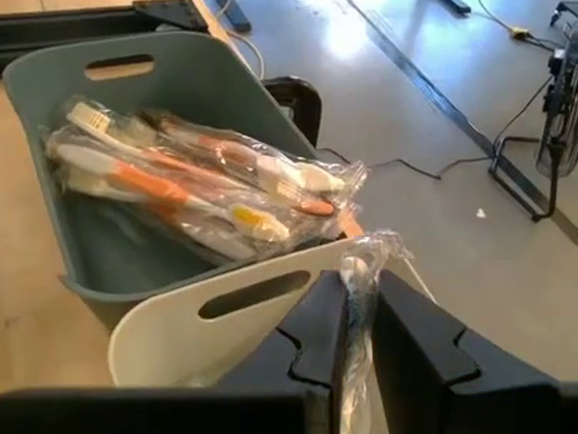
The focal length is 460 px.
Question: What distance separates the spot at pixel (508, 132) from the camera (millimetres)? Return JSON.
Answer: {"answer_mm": 1914}

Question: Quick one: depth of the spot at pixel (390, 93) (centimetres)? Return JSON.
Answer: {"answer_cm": 201.0}

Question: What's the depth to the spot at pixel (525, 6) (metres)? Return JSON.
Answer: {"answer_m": 2.815}

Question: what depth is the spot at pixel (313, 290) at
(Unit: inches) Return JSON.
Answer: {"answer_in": 3.6}

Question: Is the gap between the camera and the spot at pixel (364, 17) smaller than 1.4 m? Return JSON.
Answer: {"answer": false}

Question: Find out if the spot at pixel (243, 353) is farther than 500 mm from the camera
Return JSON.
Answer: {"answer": false}

